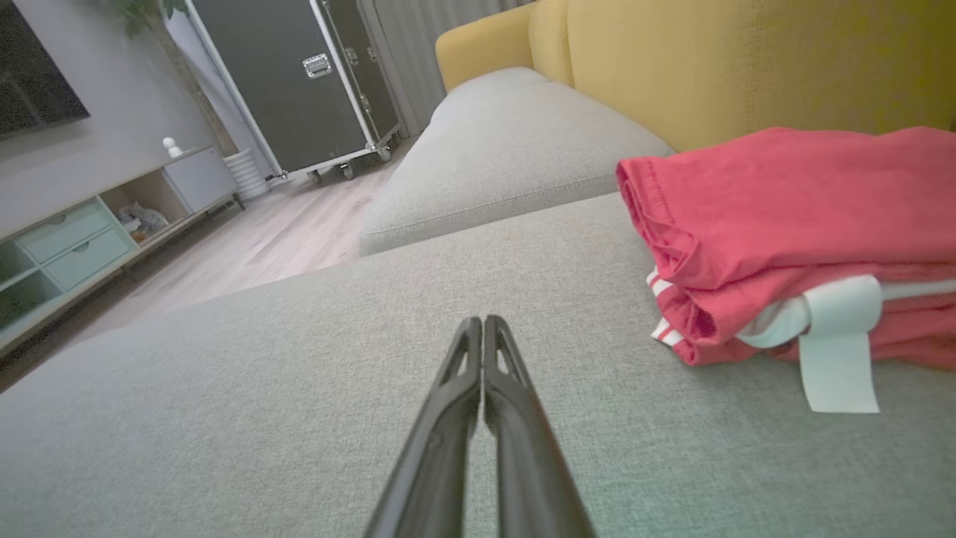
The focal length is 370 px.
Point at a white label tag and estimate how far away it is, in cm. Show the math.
Position in the image: (834, 356)
Endpoints: (837, 335), (840, 412)
Size in pixels = √((840 - 837)² + (412 - 335)²) = 77 px
Physical size ≈ 3.2 cm
Distance from the camera = focal length × physical size / size in pixels = 370 × 3.2 / 77 = 15.4 cm
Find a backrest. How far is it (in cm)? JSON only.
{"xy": [718, 69], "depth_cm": 46.6}
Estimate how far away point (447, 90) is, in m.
2.536
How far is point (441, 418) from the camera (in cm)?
7.0
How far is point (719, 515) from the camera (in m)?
0.129
